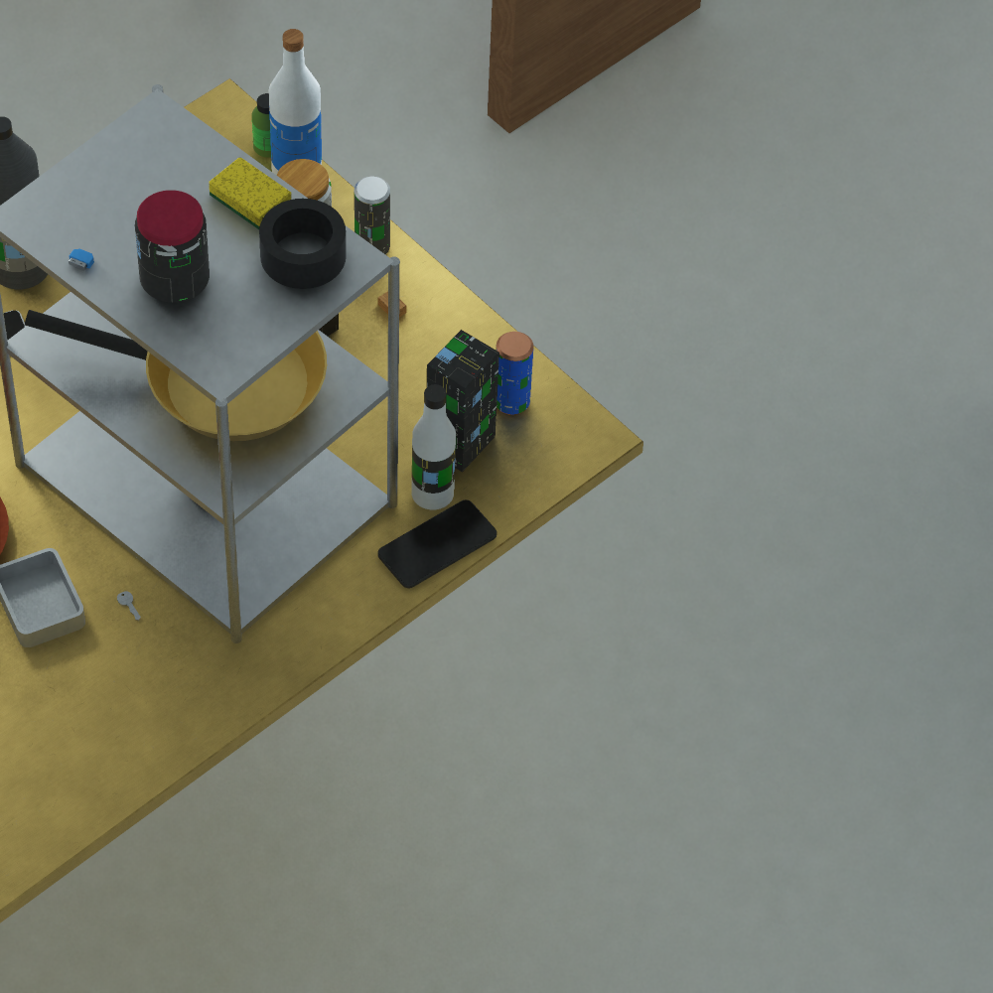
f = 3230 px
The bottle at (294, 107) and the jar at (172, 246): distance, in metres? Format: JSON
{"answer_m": 0.80}
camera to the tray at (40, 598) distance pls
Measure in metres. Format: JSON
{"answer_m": 4.43}
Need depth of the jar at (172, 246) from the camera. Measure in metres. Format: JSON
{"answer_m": 3.97}
